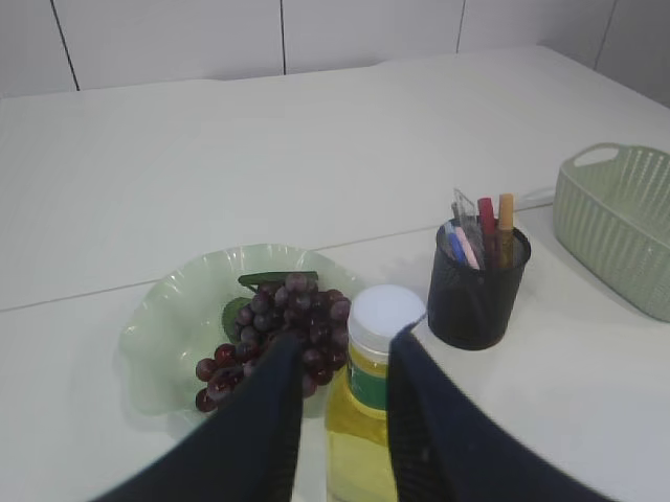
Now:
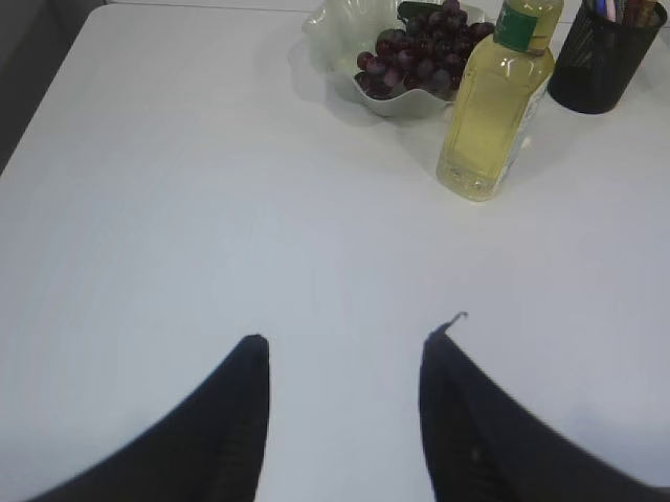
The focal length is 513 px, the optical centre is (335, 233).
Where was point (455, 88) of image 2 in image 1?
[321, 384]
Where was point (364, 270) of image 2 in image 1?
out of view
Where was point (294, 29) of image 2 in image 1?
[121, 316]
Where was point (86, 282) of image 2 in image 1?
out of view
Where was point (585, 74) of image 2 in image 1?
[465, 316]
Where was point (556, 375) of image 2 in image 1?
out of view
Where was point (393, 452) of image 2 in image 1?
out of view
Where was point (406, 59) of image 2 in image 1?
[254, 373]
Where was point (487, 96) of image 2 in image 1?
[362, 457]
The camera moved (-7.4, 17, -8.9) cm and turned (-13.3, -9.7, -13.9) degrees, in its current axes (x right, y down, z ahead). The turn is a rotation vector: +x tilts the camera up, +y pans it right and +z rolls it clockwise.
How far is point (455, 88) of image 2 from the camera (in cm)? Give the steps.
Match in image 1: (321, 384)
Lens distortion: small
Corrected for the turn = (321, 384) rotated by (13.3, 9.7, 13.9) degrees = (386, 265)
Shift in y = 265 − 88 = 177 px
Pixels from centre = 265 − 233 = 32 px
Depth = (focal length × move down − pixels from centre × move ahead) ÷ shift = (513 × 17 − 32 × (-8.9)) ÷ 177 = (8721 − (-284.8)) ÷ 177 = 9005.8 ÷ 177 = 50.9 cm
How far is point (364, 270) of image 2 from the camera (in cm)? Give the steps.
Match in image 1: out of view, so can't triangulate
Depth by eye ≈ 42.7 cm
